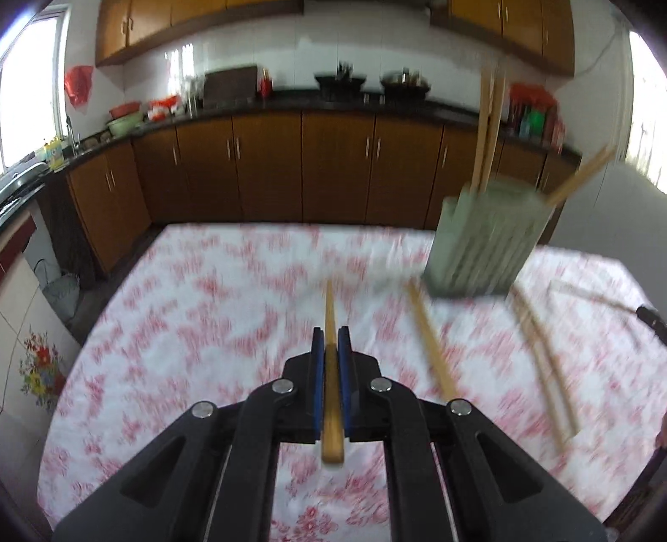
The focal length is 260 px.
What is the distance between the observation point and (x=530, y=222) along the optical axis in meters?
0.222

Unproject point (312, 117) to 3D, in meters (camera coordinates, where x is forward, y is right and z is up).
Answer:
(1.150, -0.104, 0.781)

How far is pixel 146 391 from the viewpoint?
180mm

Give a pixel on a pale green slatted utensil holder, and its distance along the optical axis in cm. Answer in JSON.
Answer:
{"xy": [484, 242], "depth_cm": 24.1}

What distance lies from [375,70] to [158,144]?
1.504 m

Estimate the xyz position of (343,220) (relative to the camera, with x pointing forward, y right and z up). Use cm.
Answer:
(153.7, 6.2, 30.2)

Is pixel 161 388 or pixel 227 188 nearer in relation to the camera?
pixel 161 388

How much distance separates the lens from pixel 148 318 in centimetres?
24.7

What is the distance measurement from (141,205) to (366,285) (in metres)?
1.794

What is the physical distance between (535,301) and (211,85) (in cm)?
211.0

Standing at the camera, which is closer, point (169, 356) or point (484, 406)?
point (484, 406)

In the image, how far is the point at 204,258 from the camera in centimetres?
33.8

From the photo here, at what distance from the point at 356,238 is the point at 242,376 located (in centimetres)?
25.9

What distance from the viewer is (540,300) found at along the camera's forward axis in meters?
0.301

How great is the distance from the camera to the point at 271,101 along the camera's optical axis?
131.7 cm

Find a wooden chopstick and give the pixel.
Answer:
(331, 309)

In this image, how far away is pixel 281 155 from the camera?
128.1cm

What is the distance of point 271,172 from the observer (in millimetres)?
1346

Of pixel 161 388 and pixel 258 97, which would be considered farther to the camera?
pixel 258 97
